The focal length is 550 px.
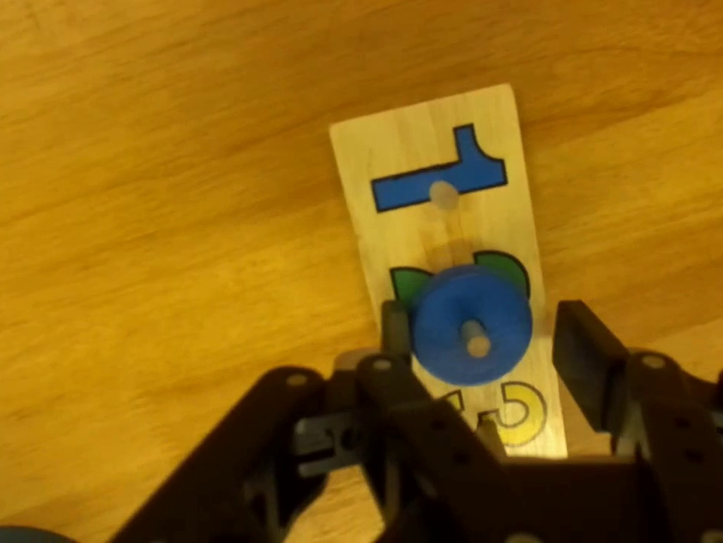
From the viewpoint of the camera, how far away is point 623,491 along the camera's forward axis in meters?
0.087

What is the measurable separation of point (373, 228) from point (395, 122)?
1.26 inches

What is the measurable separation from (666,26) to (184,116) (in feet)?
0.465

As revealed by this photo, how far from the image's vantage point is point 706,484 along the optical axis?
0.077 m

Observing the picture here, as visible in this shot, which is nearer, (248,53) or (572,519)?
(572,519)

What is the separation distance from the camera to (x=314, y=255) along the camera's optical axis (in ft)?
0.577

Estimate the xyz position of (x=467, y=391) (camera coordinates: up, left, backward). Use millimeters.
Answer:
(-40, -35, -181)

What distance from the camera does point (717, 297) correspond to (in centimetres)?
18.0

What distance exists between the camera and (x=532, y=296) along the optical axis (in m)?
0.176

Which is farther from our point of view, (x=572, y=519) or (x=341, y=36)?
(x=341, y=36)

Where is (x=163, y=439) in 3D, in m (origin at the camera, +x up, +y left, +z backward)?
(-0.058, 0.068, -0.194)

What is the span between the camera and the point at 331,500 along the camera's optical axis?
20.2cm

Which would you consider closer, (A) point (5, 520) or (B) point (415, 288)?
(B) point (415, 288)

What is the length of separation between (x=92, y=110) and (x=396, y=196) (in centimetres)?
9.1

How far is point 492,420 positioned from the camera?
0.185 meters

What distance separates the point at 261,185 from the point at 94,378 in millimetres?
86

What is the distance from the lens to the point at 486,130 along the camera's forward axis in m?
0.162

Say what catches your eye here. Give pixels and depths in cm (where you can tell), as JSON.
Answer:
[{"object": "flat round ring", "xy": [451, 354]}, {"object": "narrow light board", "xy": [428, 139], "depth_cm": 16.3}]
